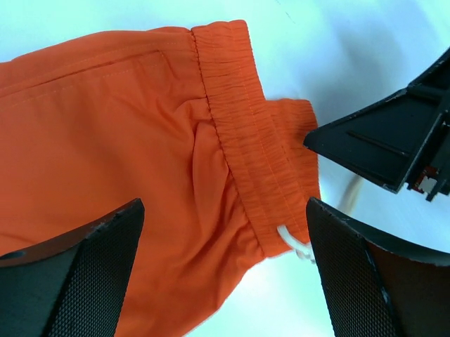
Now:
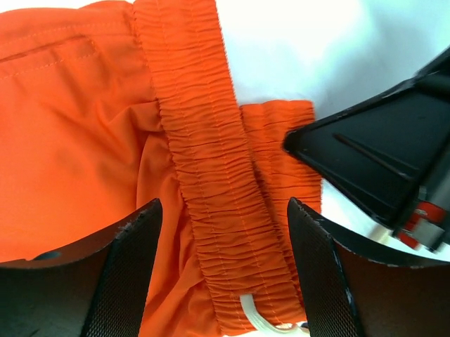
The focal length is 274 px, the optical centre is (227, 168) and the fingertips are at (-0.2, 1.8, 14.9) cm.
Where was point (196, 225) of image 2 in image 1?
[240, 184]
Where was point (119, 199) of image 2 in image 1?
[179, 169]
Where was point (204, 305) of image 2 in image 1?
[250, 239]
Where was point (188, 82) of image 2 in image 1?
[231, 84]
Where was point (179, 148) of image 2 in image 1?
[225, 131]
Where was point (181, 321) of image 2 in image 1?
[231, 254]
